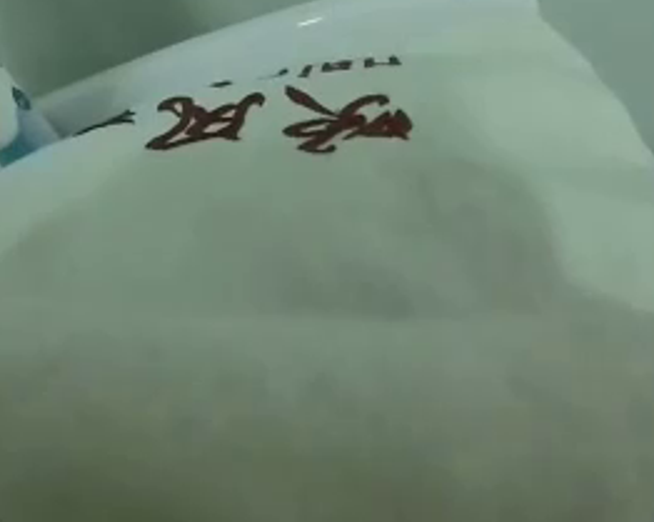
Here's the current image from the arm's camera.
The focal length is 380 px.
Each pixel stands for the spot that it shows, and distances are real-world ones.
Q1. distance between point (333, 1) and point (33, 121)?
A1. Between point (333, 1) and point (33, 121), the distance is 8.0 inches.

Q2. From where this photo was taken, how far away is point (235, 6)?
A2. Point (235, 6) appears at a camera distance of 12.0 inches.

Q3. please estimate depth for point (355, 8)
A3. The z-distance from the camera to point (355, 8) is 7.9 inches.

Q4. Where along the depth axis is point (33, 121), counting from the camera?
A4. The camera is separated from point (33, 121) by 6.8 inches.

